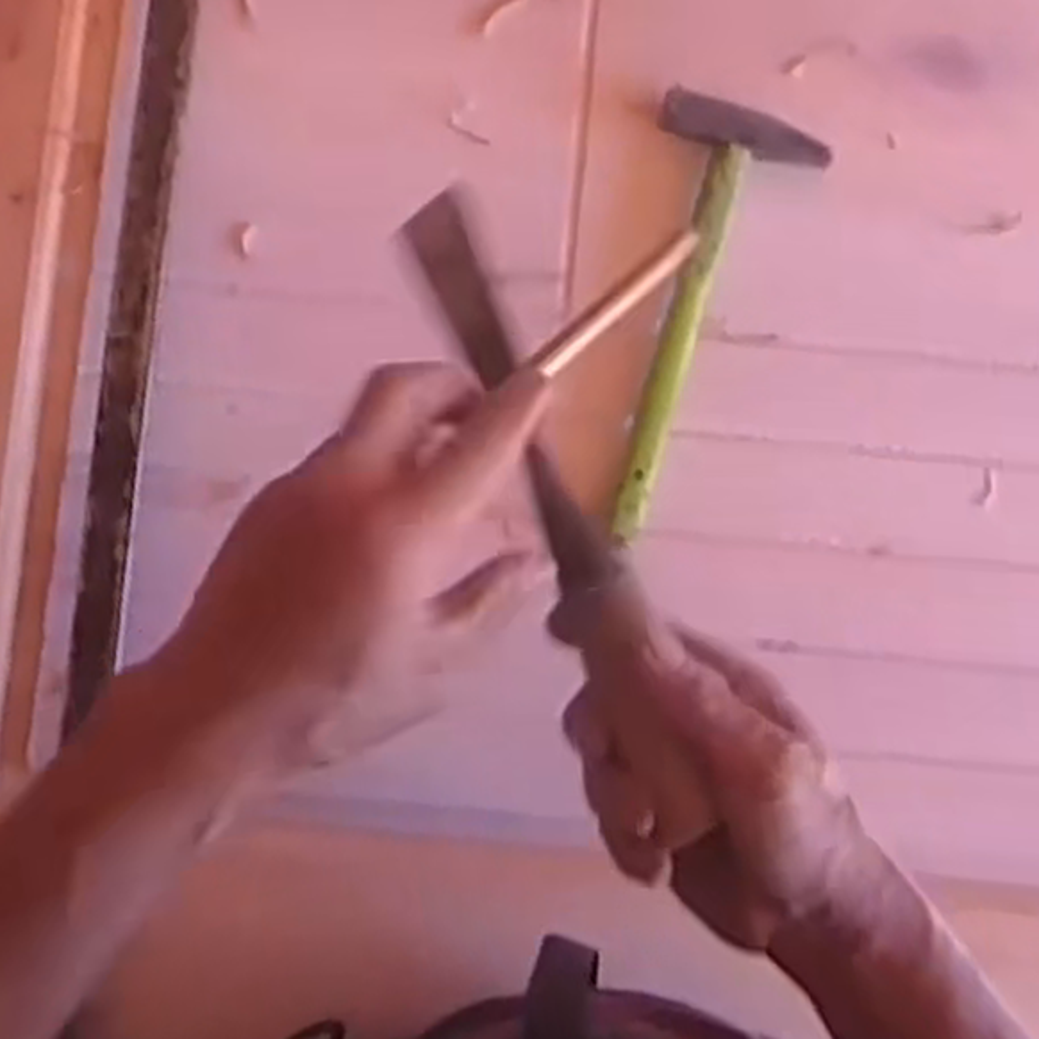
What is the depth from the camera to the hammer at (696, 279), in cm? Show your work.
Edges: (820, 140), (615, 537)
Actual size across the view ≈ 23.2 cm
Size in pixels = √((820 - 615)² + (537 - 140)²) = 447 px
Focal length ≈ 1410 px
Depth = focal length × actual size / size in pixels = 1410 × 23.2 / 447 = 73.2 cm
